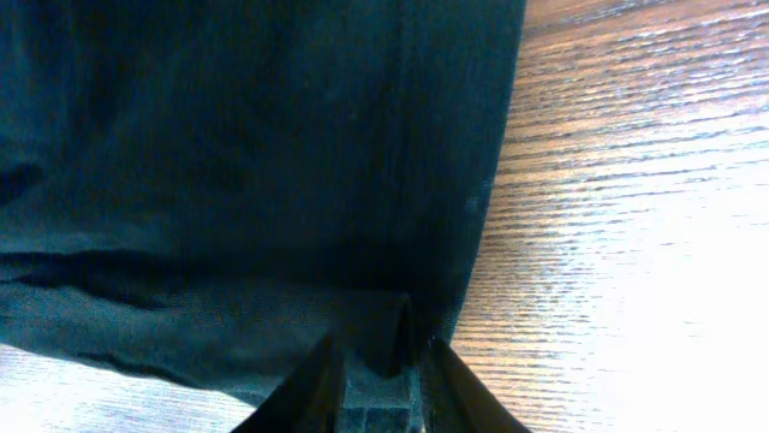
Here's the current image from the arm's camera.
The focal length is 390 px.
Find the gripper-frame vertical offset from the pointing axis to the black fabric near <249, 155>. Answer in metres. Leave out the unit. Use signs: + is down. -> -0.044
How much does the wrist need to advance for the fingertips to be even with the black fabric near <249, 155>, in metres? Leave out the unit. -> 0.023
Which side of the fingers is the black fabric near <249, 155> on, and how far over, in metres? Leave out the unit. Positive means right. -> -0.033
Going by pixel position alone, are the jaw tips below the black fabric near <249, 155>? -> yes
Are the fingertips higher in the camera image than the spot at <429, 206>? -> no
